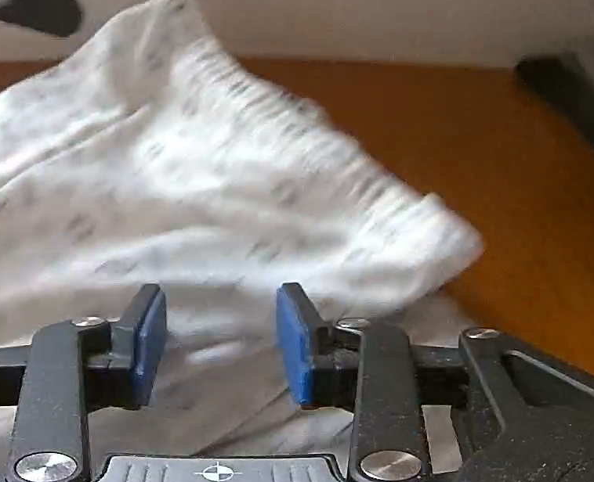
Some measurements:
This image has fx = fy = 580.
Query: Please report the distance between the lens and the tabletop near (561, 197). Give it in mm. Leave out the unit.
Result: 281
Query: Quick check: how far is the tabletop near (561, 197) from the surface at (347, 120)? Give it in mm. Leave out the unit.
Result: 128
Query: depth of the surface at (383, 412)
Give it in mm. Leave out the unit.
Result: 73
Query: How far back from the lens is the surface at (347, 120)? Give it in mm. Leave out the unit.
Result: 330
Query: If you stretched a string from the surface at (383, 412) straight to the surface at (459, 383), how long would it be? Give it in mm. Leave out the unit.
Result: 20
